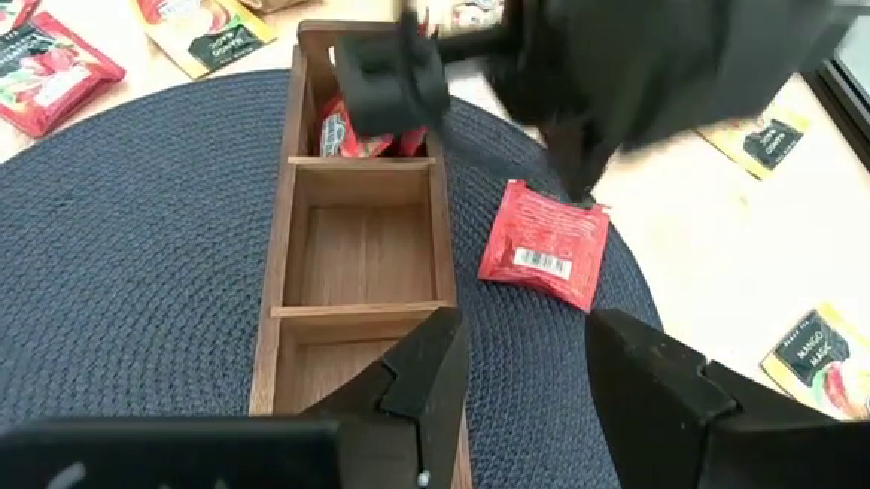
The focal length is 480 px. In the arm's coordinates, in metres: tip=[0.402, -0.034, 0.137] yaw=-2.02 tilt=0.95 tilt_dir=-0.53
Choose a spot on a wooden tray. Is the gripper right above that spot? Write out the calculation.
Wooden tray: at (362, 248)
Where the gripper would land: (468, 435)
Offset right in the image ≈ -0.058 m
Offset up in the image ≈ 0.085 m
Image right, in the arm's axes = (cos(yaw), sin(yaw)) = (cos(-2.02), sin(-2.02)) = (-0.434, -0.901)
Image up, in the arm's axes = (-sin(yaw), cos(yaw)) = (0.901, -0.434)
Move = offset right × image right + offset up × image up = -0.058 × (-0.434, -0.901) + 0.085 × (0.901, -0.434) = (0.102, 0.015) m
Target = tip + move = (0.402, -0.034) + (0.102, 0.015) = (0.504, -0.019) m
Length of the move = √(0.102² + 0.015²) = 0.103 m
Lined up (within 0.02 m)? 0.103 ≥ 0.02, so no
